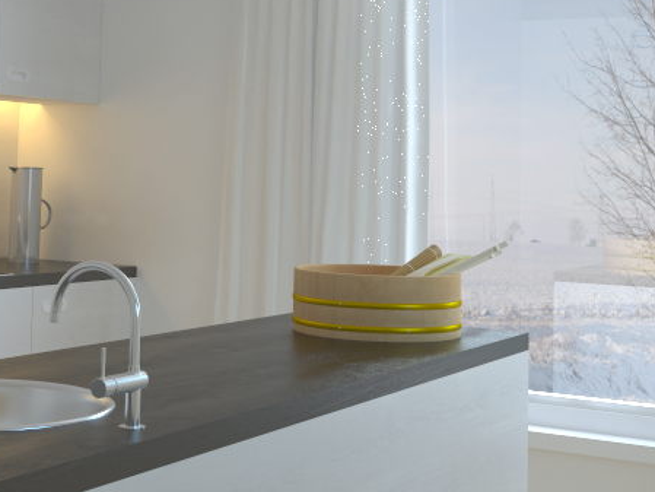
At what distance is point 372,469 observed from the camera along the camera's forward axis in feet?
7.57

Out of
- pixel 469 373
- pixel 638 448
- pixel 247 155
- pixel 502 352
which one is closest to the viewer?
pixel 469 373

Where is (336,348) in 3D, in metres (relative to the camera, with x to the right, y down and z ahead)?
(0.02, 0.20, 2.65)

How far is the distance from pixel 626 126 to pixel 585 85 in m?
0.18

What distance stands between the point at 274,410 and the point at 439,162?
8.11ft

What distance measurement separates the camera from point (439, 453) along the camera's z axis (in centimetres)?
259

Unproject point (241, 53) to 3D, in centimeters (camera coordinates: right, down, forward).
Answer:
(-30, -67, 448)

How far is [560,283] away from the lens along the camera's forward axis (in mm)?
4190

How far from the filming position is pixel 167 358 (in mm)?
2405

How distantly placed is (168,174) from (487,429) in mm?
2183

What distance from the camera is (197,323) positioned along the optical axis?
4676 millimetres

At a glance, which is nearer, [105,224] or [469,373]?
[469,373]

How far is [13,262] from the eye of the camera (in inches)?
187

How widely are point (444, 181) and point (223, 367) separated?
214cm

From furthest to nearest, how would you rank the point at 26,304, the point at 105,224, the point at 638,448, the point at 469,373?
the point at 105,224, the point at 26,304, the point at 638,448, the point at 469,373

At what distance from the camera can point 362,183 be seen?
426 centimetres

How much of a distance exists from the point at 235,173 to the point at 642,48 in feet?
4.64

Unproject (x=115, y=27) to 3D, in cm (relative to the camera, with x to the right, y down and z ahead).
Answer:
(-80, -82, 480)

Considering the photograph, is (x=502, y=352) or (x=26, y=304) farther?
(x=26, y=304)

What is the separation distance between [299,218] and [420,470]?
197 cm

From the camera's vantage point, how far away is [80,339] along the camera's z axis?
4.51m

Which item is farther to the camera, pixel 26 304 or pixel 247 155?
pixel 247 155

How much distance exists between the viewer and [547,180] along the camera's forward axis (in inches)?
165
